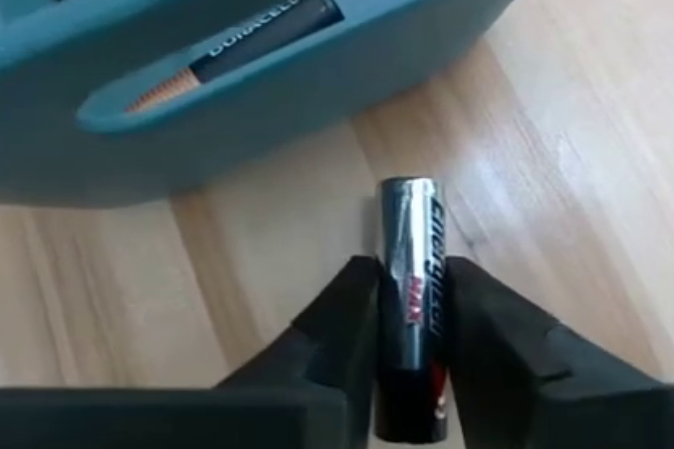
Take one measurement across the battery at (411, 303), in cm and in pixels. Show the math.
Physical size: about 4.4 cm
Edge pixels: (411, 177), (411, 443)
Size in pixels = 443 - 177 = 266 px
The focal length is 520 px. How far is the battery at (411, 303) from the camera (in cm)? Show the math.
Depth = focal length * physical size / size in pixels = 520 * 4.4 / 266 = 8.6 cm
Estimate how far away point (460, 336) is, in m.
0.082
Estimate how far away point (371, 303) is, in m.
0.083
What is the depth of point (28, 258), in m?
0.096
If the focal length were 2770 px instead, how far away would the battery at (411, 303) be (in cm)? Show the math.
Depth = focal length * physical size / size in pixels = 2770 * 4.4 / 266 = 45.8 cm
